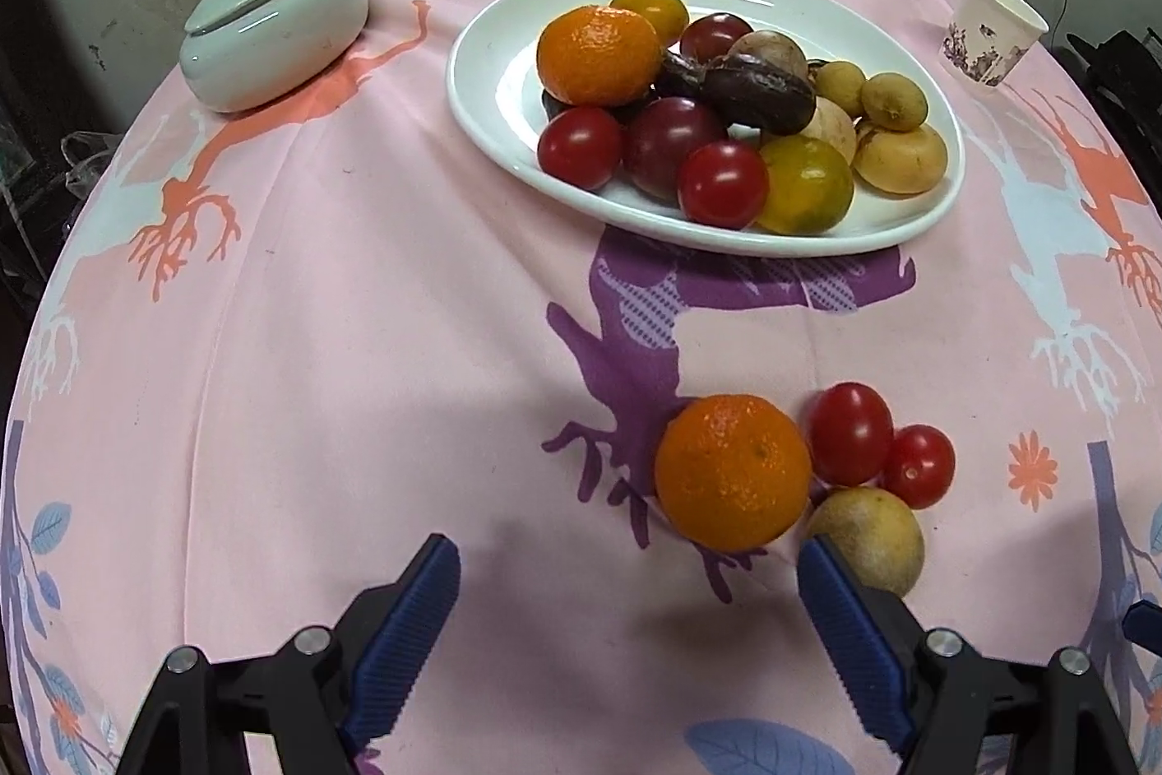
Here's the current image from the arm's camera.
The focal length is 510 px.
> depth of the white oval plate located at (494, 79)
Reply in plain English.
That's 0.200 meters.
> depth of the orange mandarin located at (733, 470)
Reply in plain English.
That's 0.128 meters.
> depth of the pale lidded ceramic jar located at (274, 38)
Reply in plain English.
That's 0.180 meters.
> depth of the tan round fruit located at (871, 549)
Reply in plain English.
That's 0.129 meters.
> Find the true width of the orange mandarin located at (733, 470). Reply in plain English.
Probably around 0.045 meters.
